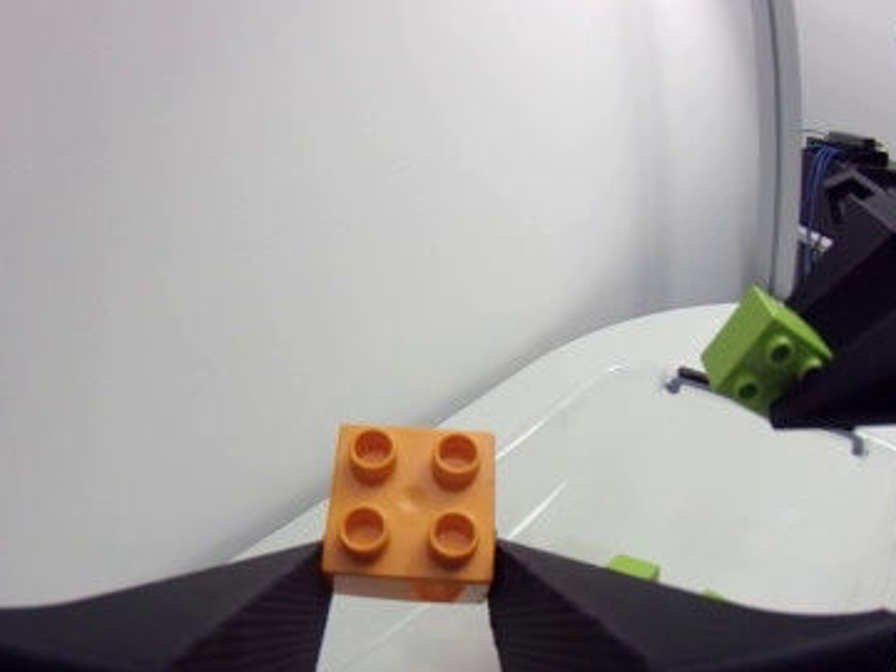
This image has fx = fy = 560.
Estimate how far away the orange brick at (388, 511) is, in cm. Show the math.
Actual size ≈ 3.1 cm
Opposite edges: (326, 508), (495, 517)
Size in the image = √((495 − 326)² + (517 − 508)²) = 169 px
Depth = focal length × actual size / size in the image = 560 × 3.1 / 169 = 10.3 cm
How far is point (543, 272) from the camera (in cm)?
69.0
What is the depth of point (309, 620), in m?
0.089
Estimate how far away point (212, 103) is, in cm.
35.3
